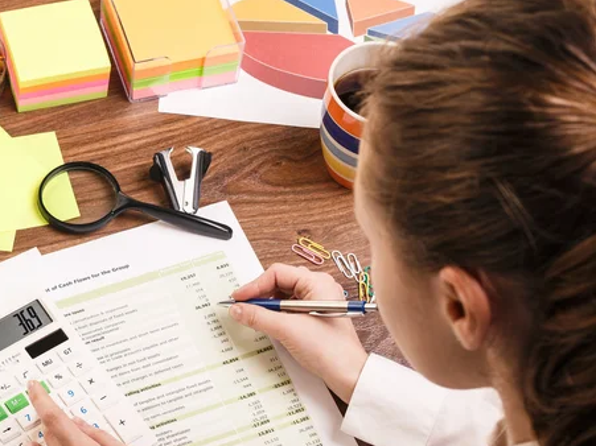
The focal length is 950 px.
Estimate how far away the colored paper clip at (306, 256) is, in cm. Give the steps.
Opposite edges: (292, 244), (324, 263)
True span ≈ 3.9 cm
Apparent span = √((324 - 292)² + (263 - 244)²) = 37 px
Depth = focal length · true span / apparent span = 950 · 3.9 / 37 = 100.1 cm
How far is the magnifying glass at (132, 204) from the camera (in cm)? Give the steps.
Opposite edges: (45, 219), (228, 226)
True span ≈ 19.0 cm
Apparent span = √((228 - 45)² + (226 - 219)²) = 183 px
Depth = focal length · true span / apparent span = 950 · 19.0 / 183 = 98.6 cm
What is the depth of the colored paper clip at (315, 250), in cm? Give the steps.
Opposite edges: (296, 241), (330, 259)
True span ≈ 4.1 cm
Apparent span = √((330 - 296)² + (259 - 241)²) = 38 px
Depth = focal length · true span / apparent span = 950 · 4.1 / 38 = 102.5 cm
